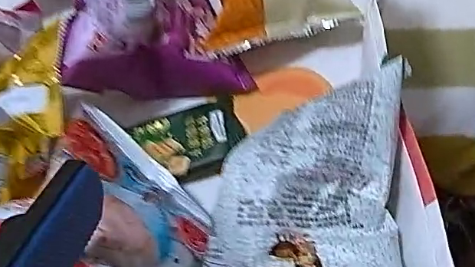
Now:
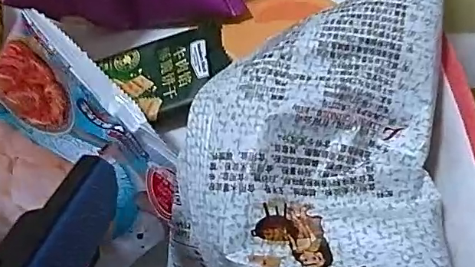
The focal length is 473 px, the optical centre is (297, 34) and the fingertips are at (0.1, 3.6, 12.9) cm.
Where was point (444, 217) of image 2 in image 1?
[401, 240]
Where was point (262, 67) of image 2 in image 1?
[272, 141]
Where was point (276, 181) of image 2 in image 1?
[284, 218]
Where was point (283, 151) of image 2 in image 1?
[288, 198]
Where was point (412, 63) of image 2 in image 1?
[376, 136]
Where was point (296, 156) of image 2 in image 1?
[297, 201]
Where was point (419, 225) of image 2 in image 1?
[380, 246]
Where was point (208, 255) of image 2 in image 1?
out of view
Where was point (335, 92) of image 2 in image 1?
[322, 158]
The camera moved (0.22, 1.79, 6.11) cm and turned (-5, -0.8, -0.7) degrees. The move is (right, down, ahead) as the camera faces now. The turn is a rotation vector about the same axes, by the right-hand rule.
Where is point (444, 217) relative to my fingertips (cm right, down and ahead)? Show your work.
Same point in image 1: (401, 240)
Lens distortion: noticeable, but triangulation still works here
Corrected for the turn = (401, 240) rotated by (5, 0.8, 0.7) degrees = (402, 194)
Shift in x = 402 − 444 = -42 px
Pixels from centre = 402 − 297 = 105 px
Depth = (focal length × move right − pixels from centre × move ahead) / shift = (473 × 0.22 − 105 × 6.11) / (-42) = (104.06 − 641.55) / (-42) = -537.49 / (-42) = 12.8 cm
Right of the camera ≈ 4.4 cm
Down from the camera ≈ 5.4 cm
From the fingertips = (right, down, depth) − fingertips = (4.4, 5.4, 12.8) − (0.1, 3.6, 12.9) = (4.3, 1.8, -0.1) cm
Between the fingers? maybe
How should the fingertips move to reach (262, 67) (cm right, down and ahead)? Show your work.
Same point in image 1: (272, 141)
Lens distortion: too large to triangulate
Estimated depth ≈ 13.5 cm
Right of the camera = (x − centre x) × depth / focal length = (262 − 297) × 13.5 / 473 = -1.0 cm
Down from the camera = (y − centre y) × depth / focal length = (67 − 34) × 13.5 / 473 = 0.9 cm
From the fingertips = (right, down, depth) − fingertips = (-1.0, 0.9, 13.5) − (0.1, 3.6, 12.9) = (-1.1, -2.7, 0.6) cm
Between the fingers? no
